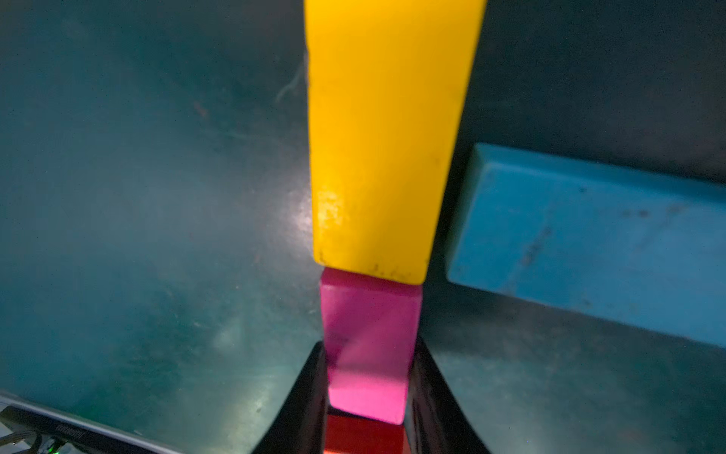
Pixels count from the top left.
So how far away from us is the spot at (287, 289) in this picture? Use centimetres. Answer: 9.9 cm
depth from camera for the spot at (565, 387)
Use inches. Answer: 3.6 in
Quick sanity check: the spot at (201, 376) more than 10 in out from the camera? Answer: No
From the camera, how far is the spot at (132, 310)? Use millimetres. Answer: 131 mm
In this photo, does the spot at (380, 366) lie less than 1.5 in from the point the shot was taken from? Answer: No
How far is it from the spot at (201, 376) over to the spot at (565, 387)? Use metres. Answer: 0.175 m
